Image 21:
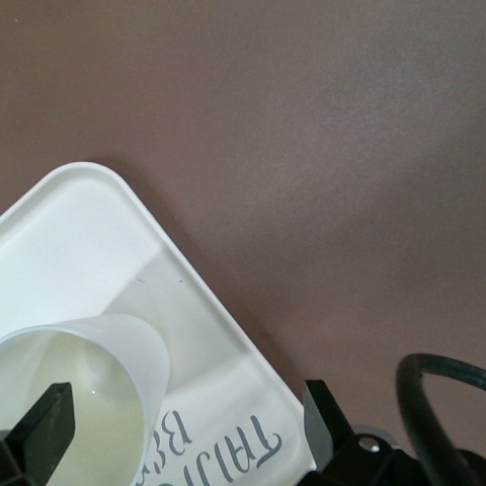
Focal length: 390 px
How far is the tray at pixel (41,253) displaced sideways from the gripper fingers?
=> left: 4 in
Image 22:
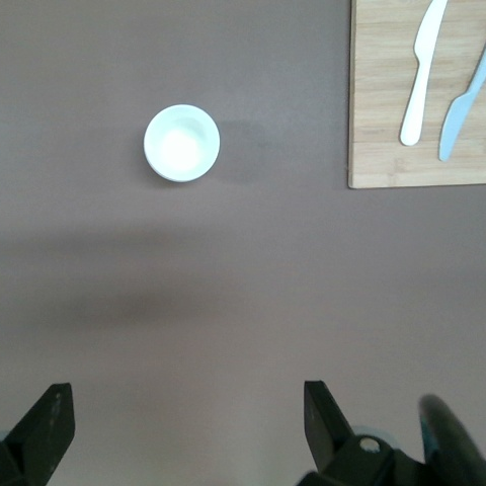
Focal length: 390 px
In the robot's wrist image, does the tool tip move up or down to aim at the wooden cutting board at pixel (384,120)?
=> up
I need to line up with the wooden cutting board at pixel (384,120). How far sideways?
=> right: 9 in
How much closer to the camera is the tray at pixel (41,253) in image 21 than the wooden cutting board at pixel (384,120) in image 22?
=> 9 in
